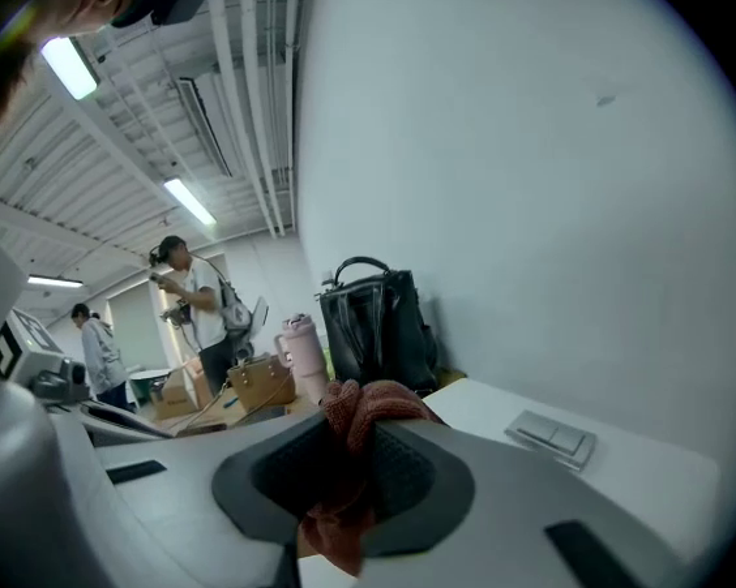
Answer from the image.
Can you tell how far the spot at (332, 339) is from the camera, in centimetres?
48.1 cm.
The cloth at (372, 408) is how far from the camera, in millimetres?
86 mm.
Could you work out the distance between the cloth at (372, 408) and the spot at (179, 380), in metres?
3.143 m.
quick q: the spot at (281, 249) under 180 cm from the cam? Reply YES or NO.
NO.
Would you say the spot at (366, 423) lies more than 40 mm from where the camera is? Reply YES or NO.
YES.
